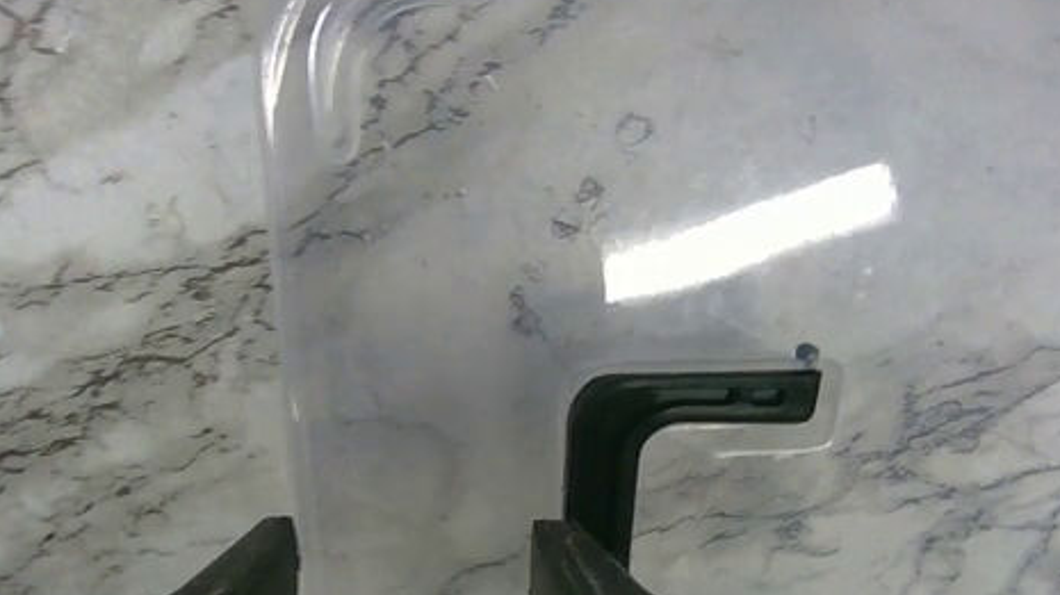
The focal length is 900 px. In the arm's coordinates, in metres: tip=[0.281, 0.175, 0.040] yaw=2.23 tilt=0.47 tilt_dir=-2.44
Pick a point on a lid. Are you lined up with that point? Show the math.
Lid: at (691, 126)
Spot straight below the gripper: (421, 467)
Gap right in the image ~ 0.045 m
Gap up in the image ~ 0.063 m
Image right, in the arm's axes = (cos(yaw), sin(yaw)) = (cos(2.23), sin(2.23)) = (-0.612, 0.790)
Image up, in the arm's axes = (-sin(yaw), cos(yaw)) = (-0.790, -0.612)
Move = gap right * image right + gap up * image up = 0.045 * (-0.612, 0.790) + 0.063 * (-0.790, -0.612) = (-0.077, -0.003) m
New position = tip + move = (0.281, 0.175) + (-0.077, -0.003) = (0.204, 0.172) m
Length of the move = sqrt((-0.077)**2 + (-0.003)**2) = 0.077 m
Lined up (within 0.02 m)? 0.077 >= 0.02, so no
